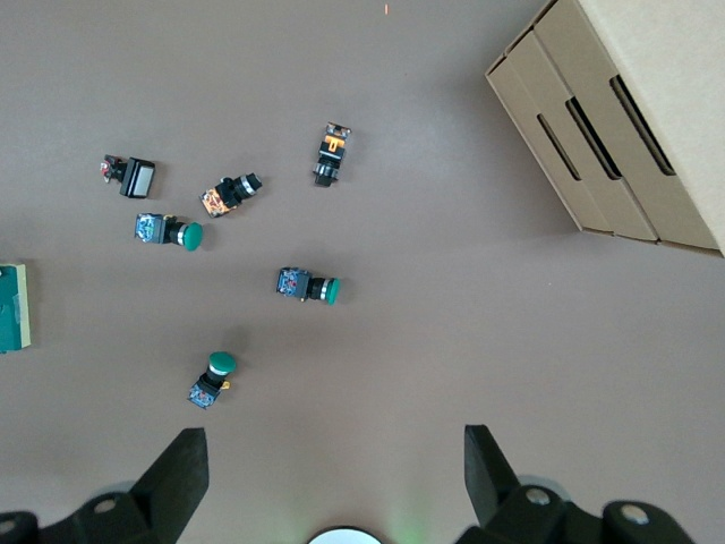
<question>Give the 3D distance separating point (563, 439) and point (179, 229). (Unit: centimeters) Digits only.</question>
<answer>61.5</answer>
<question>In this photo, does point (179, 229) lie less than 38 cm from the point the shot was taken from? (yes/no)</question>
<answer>no</answer>
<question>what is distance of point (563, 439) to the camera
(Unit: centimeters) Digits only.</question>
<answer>63.8</answer>
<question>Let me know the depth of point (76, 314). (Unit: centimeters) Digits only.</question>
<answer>62.1</answer>
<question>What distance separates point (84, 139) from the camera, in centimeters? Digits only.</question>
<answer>57.7</answer>
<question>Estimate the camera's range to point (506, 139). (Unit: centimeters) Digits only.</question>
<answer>56.4</answer>
